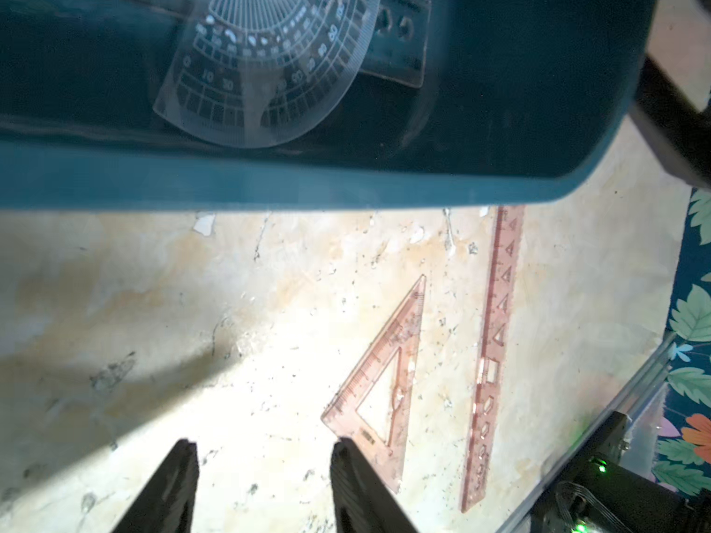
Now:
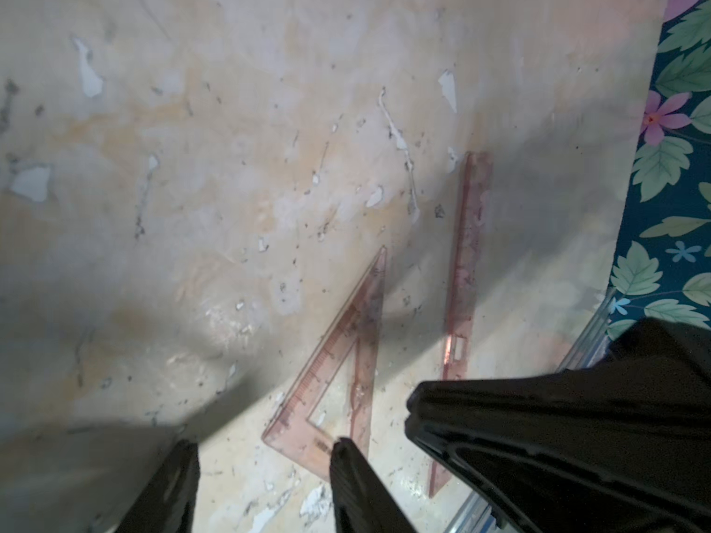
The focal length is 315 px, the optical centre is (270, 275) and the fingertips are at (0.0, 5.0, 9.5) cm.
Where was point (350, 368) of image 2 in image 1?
[392, 373]
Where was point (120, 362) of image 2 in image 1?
[236, 343]
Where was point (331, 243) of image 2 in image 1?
[381, 270]
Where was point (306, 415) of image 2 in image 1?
[355, 406]
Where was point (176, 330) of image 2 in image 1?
[271, 325]
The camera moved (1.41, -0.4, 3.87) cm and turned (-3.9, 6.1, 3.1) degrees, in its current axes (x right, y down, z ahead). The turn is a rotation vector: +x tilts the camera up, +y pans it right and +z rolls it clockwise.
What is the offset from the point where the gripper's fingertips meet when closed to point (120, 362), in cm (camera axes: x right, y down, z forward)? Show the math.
Match in image 1: (236, 343)
Lens distortion: small
Corrected for the turn = (236, 343) rotated by (3.9, -6.1, -3.1) degrees = (205, 324)
Parallax in x = 205 − 120 = 85 px
Pixels from centre = 205 − 270 = -65 px
Depth = (focal length × move right − pixels from centre × move ahead) / parallax = (315 × 1.41 − (-65) × 3.87) / 85 = (444.15 − (-251.55)) / 85 = 695.7 / 85 = 8.2 cm
Right of the camera ≈ -3.9 cm
Down from the camera ≈ 2.1 cm
From the fingertips = (right, down, depth) − fingertips = (-3.9, 2.1, 8.2) − (0.0, 5.0, 9.5) = (-3.9, -2.9, -1.3) cm
Would the fingertips close on that exact spot? no
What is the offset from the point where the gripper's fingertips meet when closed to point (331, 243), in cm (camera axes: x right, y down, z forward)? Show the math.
Match in image 1: (381, 270)
Lens distortion: small
Corrected for the turn = (381, 270) rotated by (3.9, -6.1, -3.1) degrees = (344, 244)
Parallax in x = 344 − 331 = 13 px
Pixels from centre = 344 − 270 = 74 px
Depth = (focal length × move right − pixels from centre × move ahead) / parallax = (315 × 1.41 − 74 × 3.87) / 13 = (444.15 − 286.38) / 13 = 157.77 / 13 = 12.1 cm
Right of the camera = (x − centre x) × depth / focal length = (331 − 270) × 12.1 / 315 = 2.3 cm
Down from the camera = (y − centre y) × depth / focal length = (243 − 275) × 12.1 / 315 = -1.2 cm
From the fingertips = (right, down, depth) − fingertips = (2.3, -1.2, 12.1) − (0.0, 5.0, 9.5) = (2.3, -6.2, 2.6) cm
Would the fingertips close on that exact spot? no
